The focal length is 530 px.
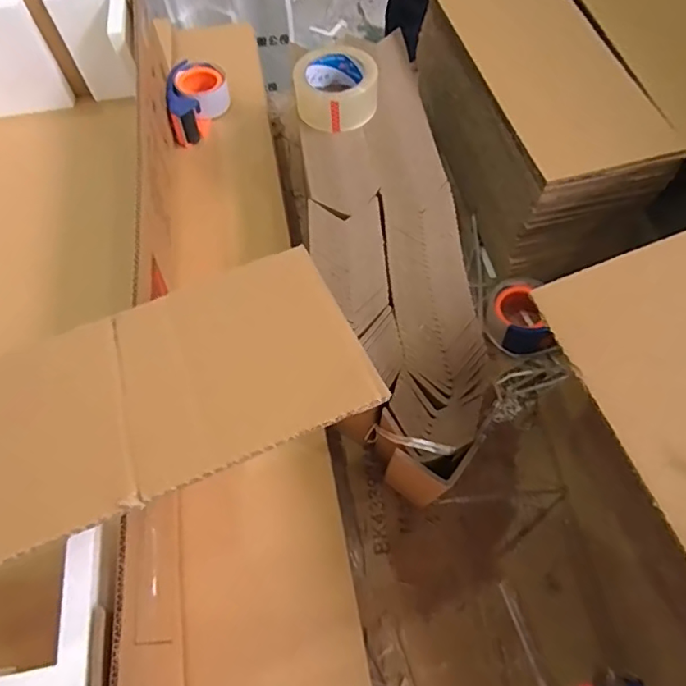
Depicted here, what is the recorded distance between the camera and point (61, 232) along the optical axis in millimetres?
815

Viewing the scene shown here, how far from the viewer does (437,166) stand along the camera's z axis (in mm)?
656

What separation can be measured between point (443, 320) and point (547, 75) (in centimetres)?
56.7

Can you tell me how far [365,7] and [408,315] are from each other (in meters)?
2.366

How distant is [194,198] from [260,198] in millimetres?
101

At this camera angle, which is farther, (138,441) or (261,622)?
(261,622)

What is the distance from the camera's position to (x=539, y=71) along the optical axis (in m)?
0.860

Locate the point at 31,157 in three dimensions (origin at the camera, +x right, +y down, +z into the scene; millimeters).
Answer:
(-504, -300, 852)

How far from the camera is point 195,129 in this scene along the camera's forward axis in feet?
2.700

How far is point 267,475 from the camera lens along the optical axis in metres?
0.584

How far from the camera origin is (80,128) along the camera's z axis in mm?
877

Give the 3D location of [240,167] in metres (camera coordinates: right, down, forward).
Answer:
(-0.163, -0.277, 0.831)

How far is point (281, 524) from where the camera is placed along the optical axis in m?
0.568

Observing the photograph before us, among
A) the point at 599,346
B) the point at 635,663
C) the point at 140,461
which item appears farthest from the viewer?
the point at 635,663

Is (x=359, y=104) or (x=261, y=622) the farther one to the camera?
(x=359, y=104)

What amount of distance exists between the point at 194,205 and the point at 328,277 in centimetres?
32.1

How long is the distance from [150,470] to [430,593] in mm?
402

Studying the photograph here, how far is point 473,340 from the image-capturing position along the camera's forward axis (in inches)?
21.24

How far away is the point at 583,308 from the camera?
0.399 metres

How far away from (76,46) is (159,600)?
32.30 inches

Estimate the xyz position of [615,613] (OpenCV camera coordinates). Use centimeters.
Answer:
(27.9, 27.6, 53.7)

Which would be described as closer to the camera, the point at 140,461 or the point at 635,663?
the point at 140,461

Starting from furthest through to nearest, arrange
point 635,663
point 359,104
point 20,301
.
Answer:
point 20,301 > point 359,104 > point 635,663
